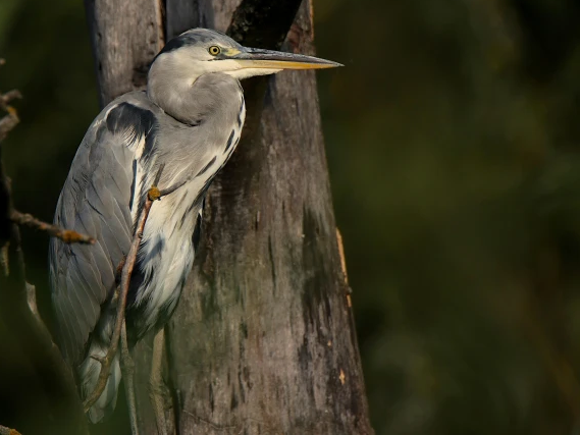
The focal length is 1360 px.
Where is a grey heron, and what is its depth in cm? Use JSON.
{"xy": [122, 184], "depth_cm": 177.5}
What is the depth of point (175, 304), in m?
1.74
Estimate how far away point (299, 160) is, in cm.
174.7
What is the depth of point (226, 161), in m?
1.75
